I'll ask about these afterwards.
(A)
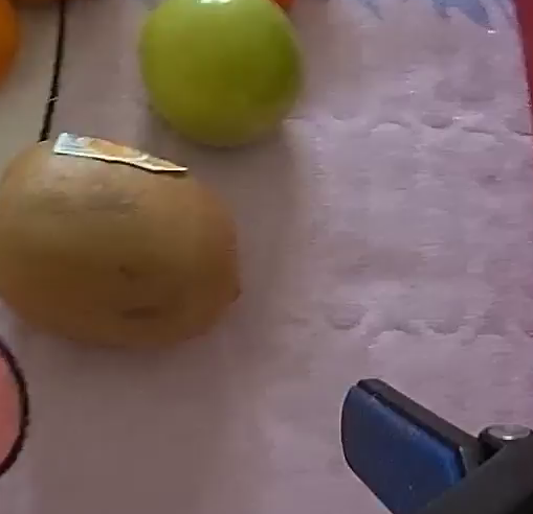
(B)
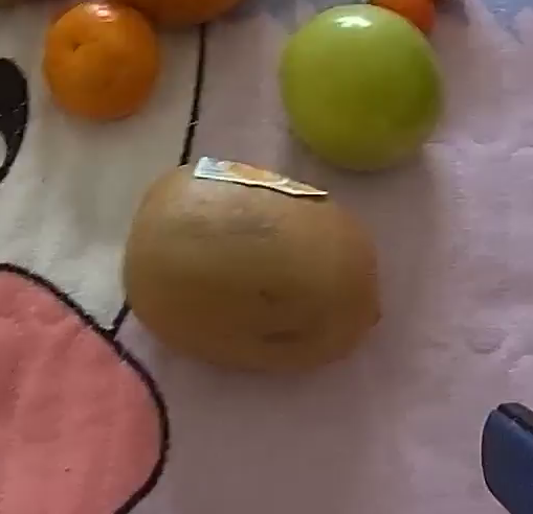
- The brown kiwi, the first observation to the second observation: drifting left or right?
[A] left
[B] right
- [B] right
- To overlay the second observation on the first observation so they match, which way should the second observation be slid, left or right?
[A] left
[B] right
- [A] left
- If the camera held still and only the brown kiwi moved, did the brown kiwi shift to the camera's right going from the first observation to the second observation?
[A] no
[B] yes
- [B] yes
